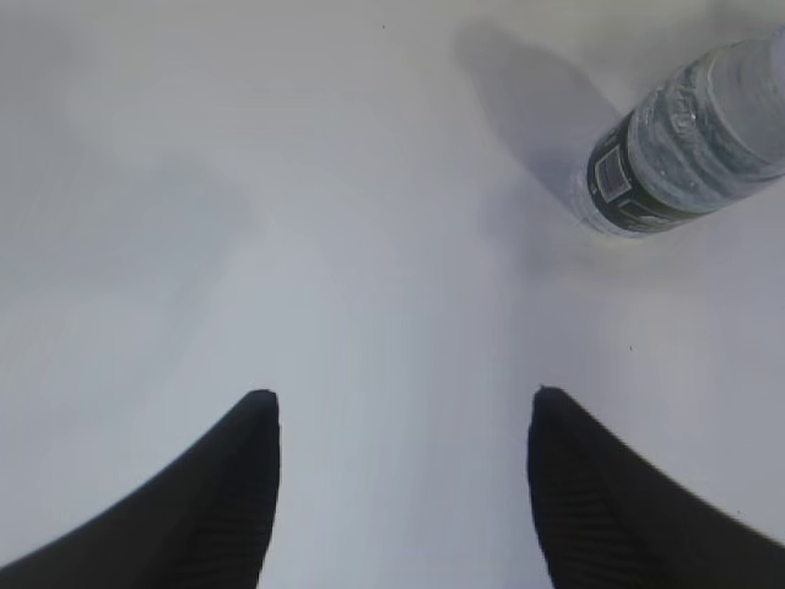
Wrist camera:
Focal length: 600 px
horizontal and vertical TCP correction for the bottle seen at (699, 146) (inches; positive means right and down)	4, -1
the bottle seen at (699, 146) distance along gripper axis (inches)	5
